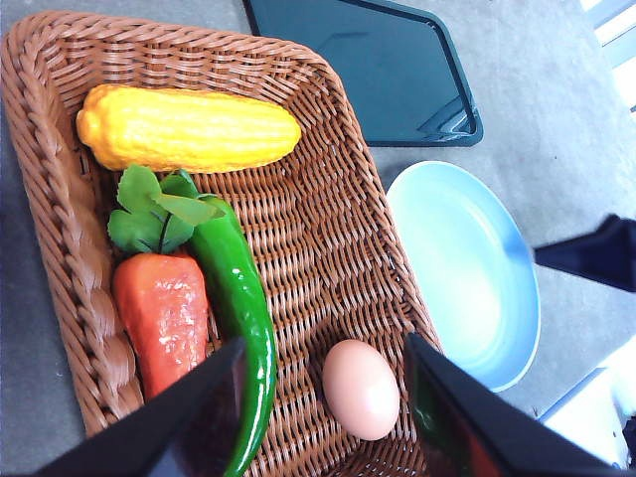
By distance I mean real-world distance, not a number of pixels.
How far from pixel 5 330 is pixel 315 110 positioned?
0.220m

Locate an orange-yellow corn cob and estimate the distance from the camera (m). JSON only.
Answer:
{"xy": [188, 127], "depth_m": 0.239}

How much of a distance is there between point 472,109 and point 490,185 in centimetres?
8.9

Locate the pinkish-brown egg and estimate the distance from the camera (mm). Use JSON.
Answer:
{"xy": [362, 388], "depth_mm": 262}

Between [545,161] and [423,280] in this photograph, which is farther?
[545,161]

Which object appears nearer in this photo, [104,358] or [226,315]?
[104,358]

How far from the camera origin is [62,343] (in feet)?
0.738

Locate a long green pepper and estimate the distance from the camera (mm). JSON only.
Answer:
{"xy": [238, 298], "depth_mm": 243}

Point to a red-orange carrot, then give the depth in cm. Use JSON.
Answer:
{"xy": [163, 313], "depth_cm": 21.1}

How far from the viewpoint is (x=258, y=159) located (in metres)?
0.282

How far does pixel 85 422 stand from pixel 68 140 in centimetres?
13.2

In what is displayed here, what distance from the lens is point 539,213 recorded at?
545 mm

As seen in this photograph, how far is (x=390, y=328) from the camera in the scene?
11.61 inches

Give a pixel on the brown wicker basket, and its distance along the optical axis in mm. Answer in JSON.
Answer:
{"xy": [338, 248], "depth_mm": 310}

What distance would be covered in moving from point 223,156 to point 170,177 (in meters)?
0.032

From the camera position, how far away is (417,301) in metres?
0.289

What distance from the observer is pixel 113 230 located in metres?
0.210

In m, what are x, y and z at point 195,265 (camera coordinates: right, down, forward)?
(-0.069, 0.014, 0.229)

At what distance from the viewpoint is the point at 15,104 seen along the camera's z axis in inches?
7.45

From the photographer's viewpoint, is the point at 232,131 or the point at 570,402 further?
the point at 570,402

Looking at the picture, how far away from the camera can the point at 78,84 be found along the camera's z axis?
232mm

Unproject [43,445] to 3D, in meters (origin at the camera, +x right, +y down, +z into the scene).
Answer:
(-0.133, 0.096, 0.208)
